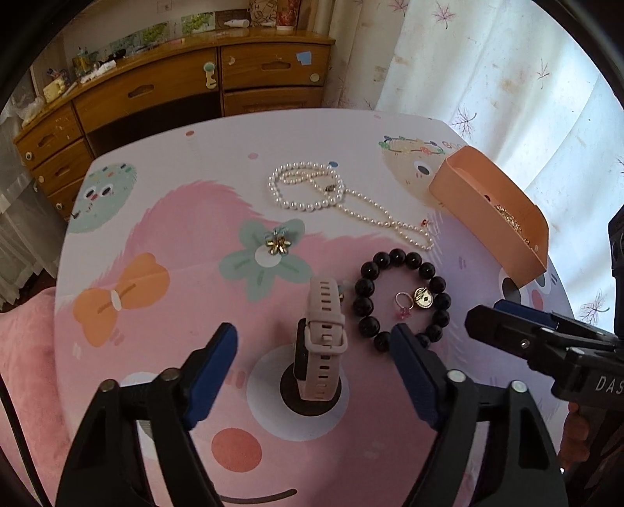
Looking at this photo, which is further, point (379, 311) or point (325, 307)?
point (379, 311)

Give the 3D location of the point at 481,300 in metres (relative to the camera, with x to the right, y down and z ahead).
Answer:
(0.173, 0.036, 0.196)

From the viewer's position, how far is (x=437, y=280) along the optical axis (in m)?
0.185

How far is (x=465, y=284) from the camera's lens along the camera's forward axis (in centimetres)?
20.1

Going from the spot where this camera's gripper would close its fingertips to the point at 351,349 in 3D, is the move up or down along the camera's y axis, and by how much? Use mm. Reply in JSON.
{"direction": "down", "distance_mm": 26}

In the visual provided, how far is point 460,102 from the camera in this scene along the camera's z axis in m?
0.337

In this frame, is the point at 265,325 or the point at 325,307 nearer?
the point at 325,307

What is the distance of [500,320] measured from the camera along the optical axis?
0.092 metres

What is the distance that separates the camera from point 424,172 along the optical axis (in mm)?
276

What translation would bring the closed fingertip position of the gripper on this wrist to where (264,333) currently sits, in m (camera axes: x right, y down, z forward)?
(-0.032, 0.013, 0.029)

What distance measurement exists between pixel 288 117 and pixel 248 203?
0.178 meters

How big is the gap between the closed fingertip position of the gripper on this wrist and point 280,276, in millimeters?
61

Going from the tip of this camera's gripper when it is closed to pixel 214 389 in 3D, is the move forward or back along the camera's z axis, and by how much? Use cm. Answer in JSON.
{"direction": "back", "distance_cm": 5.3}

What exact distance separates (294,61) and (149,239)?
689 mm

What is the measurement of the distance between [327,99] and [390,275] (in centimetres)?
75.9

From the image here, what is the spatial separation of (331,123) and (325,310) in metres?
0.288

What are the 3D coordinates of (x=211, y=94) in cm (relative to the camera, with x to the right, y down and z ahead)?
(-30.1, -51.5, 54.4)

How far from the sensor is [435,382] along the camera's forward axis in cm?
6.7

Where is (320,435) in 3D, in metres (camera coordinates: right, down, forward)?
(0.007, 0.114, 0.131)

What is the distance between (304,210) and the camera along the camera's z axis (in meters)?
0.214

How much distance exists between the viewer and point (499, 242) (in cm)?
21.1

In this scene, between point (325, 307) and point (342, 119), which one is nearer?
point (325, 307)

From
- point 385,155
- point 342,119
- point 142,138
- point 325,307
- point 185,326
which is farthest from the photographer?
point 142,138

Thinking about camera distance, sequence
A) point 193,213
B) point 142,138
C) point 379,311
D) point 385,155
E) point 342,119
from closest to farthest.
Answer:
point 379,311, point 193,213, point 385,155, point 342,119, point 142,138

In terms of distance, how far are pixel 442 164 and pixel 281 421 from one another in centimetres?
29.0

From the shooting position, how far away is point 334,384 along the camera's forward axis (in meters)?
0.109

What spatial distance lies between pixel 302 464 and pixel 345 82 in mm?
807
